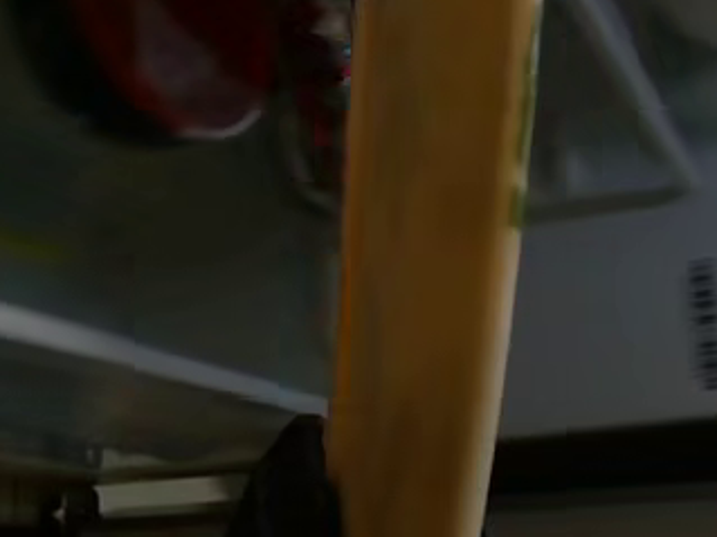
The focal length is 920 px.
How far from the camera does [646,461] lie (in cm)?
47.7

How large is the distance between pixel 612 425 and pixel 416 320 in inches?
17.86

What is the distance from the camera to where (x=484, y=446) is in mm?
61

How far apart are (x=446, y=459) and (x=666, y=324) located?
0.457m

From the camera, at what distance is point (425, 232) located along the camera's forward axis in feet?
0.208

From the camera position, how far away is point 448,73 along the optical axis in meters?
0.063

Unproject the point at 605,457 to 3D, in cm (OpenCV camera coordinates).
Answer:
(13.0, 10.0, 48.7)

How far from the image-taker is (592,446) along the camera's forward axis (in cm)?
49.3

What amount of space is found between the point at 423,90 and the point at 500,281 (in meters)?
0.015

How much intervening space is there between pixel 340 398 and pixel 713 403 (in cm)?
43.4

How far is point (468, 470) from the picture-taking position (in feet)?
0.199

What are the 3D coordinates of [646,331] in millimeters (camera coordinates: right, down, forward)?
(151, 34, 495)

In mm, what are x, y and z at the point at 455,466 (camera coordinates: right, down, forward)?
(6, 13, 61)

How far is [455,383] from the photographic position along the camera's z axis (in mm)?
60

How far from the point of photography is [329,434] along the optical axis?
8.4cm

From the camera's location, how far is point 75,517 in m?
0.701
